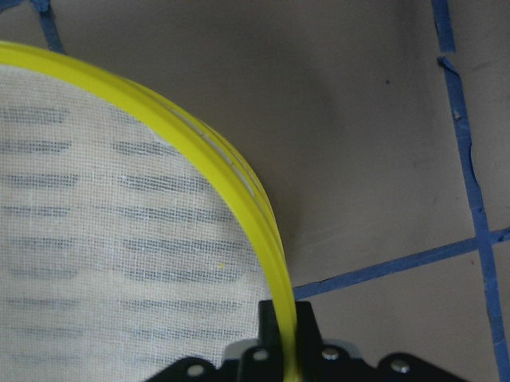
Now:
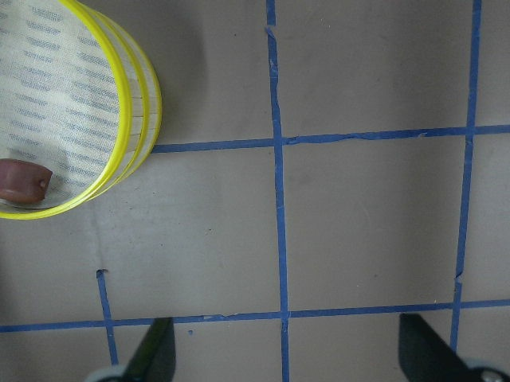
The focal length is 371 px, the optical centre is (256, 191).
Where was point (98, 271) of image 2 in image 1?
out of view
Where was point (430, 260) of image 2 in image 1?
out of view
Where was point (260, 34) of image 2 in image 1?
[430, 72]
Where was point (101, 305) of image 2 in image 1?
out of view
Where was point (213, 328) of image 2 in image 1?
out of view
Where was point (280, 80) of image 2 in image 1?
[476, 141]
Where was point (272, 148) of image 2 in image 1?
[475, 253]
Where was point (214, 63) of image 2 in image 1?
[359, 137]
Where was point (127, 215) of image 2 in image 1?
out of view
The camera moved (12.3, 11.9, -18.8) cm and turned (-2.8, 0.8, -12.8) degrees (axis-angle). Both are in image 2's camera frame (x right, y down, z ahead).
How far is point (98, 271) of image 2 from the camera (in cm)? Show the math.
Match in image 1: out of view, so can't triangulate
Depth by eye: about 49.8 cm
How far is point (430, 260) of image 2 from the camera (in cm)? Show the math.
Match in image 1: out of view, so can't triangulate
Depth by eye: about 49.3 cm
